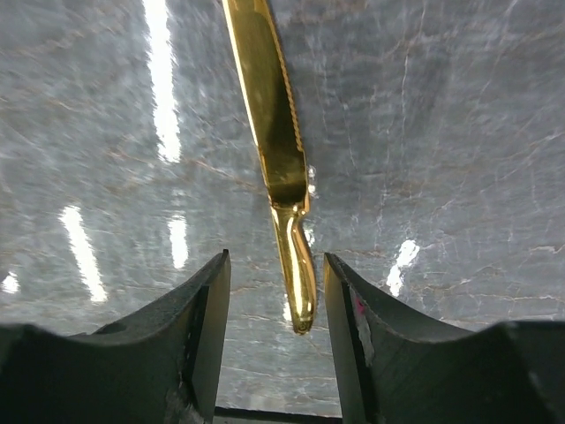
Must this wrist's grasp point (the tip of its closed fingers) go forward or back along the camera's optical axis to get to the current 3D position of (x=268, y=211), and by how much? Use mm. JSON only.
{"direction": "forward", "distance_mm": 23}

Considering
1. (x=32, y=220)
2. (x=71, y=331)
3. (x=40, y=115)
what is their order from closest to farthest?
(x=40, y=115)
(x=32, y=220)
(x=71, y=331)

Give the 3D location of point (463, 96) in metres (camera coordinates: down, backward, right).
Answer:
(-0.045, -0.134, 0.072)

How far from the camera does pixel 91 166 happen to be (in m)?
0.160

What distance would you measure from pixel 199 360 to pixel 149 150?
0.100m

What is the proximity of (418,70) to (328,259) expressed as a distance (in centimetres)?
7.9

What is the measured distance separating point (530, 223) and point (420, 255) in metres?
0.054

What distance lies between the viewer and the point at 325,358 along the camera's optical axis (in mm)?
256

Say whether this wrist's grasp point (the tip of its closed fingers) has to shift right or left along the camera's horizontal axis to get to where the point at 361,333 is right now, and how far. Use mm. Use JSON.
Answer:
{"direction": "right", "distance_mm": 21}

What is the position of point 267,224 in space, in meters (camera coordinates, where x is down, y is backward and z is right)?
(0.006, -0.178, -0.007)

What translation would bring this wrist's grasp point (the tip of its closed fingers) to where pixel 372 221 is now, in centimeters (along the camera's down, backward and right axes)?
(-1.7, -2.5, 4.8)

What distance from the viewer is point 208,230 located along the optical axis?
0.181 m

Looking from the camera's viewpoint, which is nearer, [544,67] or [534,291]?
[544,67]

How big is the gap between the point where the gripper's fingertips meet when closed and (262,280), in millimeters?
59

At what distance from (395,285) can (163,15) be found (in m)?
0.177

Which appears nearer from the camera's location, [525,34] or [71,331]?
[525,34]

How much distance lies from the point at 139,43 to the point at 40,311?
0.660 ft

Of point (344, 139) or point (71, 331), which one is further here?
point (71, 331)

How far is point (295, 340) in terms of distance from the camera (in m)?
0.242

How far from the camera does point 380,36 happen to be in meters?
0.122

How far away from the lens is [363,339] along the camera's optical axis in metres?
0.080

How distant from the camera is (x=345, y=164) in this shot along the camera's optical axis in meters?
0.155

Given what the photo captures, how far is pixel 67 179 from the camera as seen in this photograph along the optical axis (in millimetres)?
165

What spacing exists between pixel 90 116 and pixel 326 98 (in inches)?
3.88

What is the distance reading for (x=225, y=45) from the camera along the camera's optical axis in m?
0.126

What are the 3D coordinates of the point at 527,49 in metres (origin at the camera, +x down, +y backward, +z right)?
(-0.059, -0.123, 0.089)

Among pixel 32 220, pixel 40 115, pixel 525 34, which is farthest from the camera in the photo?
pixel 32 220
